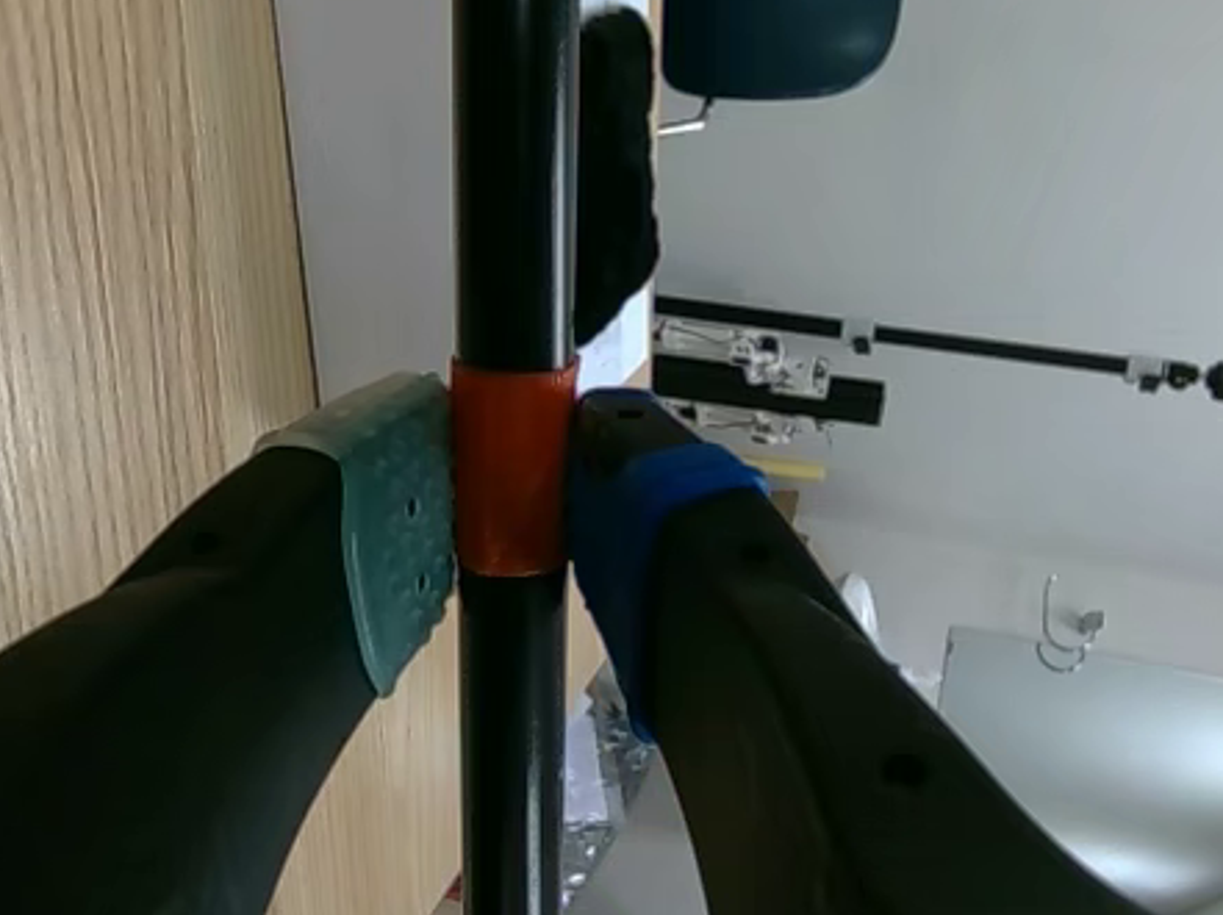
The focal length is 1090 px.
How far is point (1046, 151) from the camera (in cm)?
147.4
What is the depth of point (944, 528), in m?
2.523
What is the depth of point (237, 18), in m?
0.297
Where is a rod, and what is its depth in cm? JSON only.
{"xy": [511, 70], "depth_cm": 10.5}
